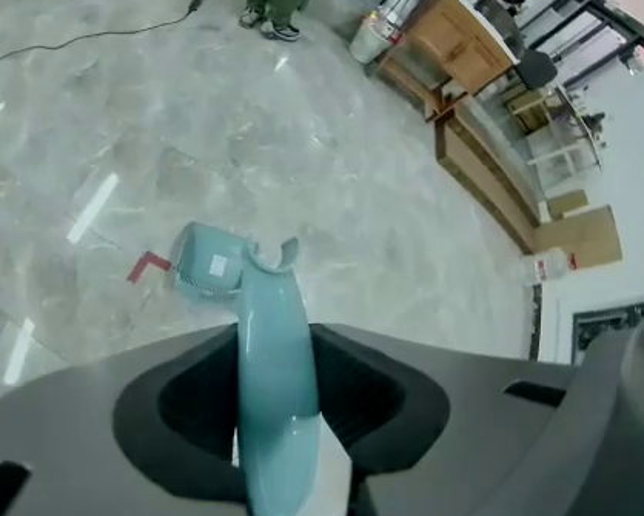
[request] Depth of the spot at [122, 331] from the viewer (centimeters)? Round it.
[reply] Looks like 53 cm.
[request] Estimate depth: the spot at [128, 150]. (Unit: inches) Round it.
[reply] The spot at [128, 150] sits about 22 in away.
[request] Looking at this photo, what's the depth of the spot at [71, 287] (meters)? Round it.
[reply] It's roughly 0.46 m from the lens.
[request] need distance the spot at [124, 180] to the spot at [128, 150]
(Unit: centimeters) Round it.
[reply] About 12 cm, straight-line.
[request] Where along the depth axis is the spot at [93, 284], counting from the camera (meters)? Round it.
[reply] Its depth is about 0.50 m.
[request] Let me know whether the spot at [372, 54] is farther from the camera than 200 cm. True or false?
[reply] False
